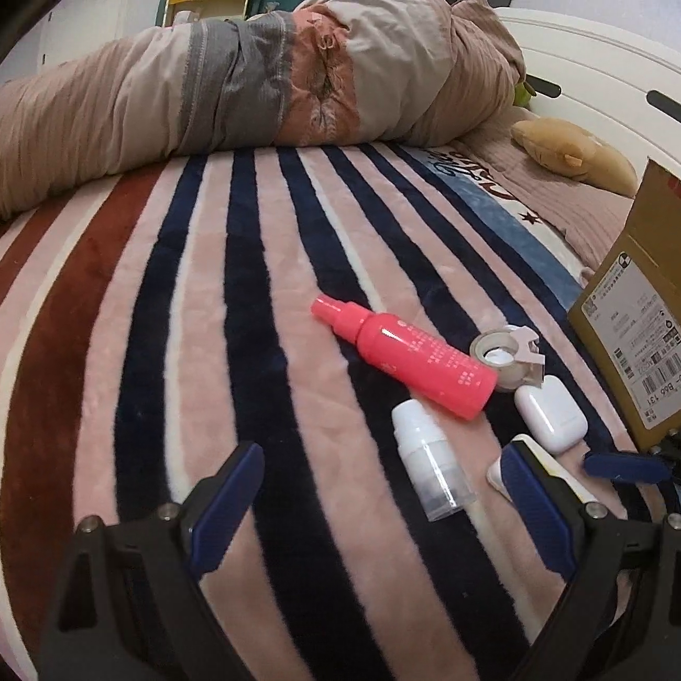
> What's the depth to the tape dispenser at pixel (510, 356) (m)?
about 0.194 metres
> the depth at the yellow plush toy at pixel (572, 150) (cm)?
about 36.6 centimetres
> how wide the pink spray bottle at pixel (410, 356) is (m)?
about 0.031 metres
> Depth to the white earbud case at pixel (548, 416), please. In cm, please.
about 17.6 centimetres
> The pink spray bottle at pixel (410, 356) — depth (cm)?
about 17.4 centimetres
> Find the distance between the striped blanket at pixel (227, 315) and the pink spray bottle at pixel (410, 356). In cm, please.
about 11.9 centimetres
